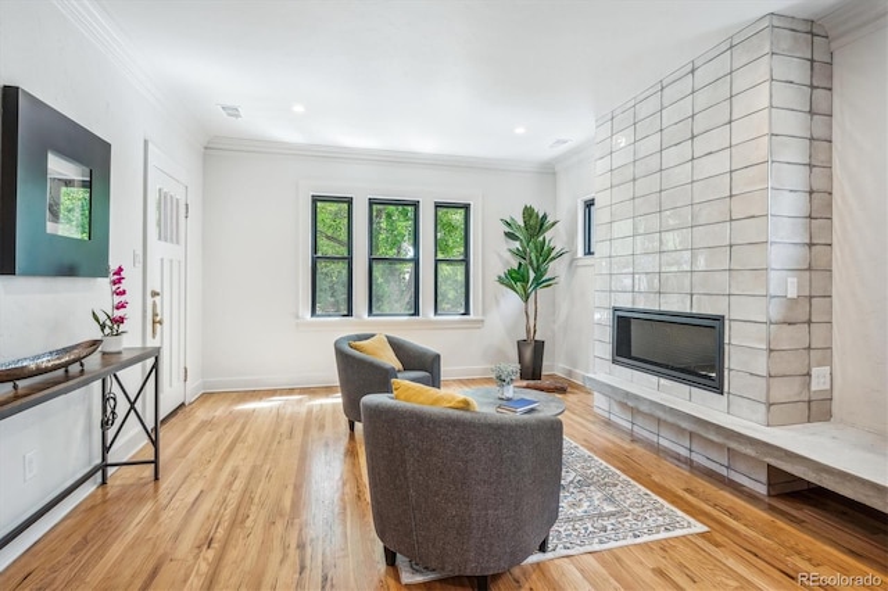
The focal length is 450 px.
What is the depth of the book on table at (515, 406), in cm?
262.5
